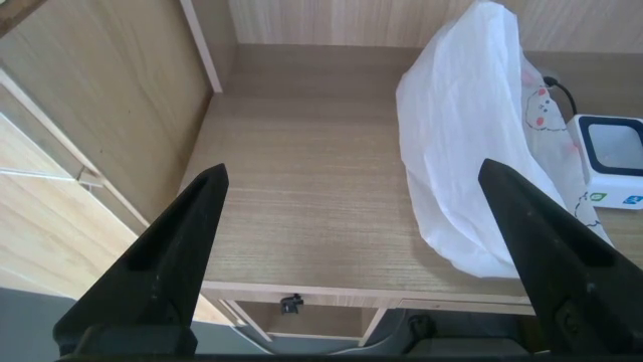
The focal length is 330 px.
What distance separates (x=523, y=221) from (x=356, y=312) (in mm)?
875

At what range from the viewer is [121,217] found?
15.75 inches

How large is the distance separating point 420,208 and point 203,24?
39.1 cm

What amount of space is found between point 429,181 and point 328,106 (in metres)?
0.230

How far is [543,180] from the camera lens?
0.287 metres

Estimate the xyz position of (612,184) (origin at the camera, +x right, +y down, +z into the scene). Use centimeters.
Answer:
(35.4, -0.4, 39.6)

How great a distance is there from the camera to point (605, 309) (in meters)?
0.067

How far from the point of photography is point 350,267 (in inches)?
15.17

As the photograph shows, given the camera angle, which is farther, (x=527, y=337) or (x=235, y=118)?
(x=527, y=337)

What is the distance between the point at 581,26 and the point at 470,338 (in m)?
0.827

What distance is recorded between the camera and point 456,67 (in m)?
0.356

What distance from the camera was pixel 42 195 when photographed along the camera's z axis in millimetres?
370

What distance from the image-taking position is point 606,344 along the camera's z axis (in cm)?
6.8

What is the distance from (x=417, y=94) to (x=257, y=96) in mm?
262

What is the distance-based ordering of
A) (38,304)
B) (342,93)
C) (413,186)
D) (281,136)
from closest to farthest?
1. (413,186)
2. (281,136)
3. (342,93)
4. (38,304)

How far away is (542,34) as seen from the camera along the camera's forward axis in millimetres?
587

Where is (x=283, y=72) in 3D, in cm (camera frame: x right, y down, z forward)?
(-6.2, -20.2, 58.2)

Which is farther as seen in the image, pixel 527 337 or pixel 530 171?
pixel 527 337

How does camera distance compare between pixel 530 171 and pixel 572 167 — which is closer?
pixel 530 171

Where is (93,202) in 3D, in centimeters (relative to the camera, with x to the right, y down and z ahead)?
(-24.9, 1.6, 36.7)

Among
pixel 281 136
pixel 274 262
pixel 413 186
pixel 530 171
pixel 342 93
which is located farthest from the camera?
pixel 342 93

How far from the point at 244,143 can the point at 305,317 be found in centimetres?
59.1

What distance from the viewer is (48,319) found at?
41.08 inches
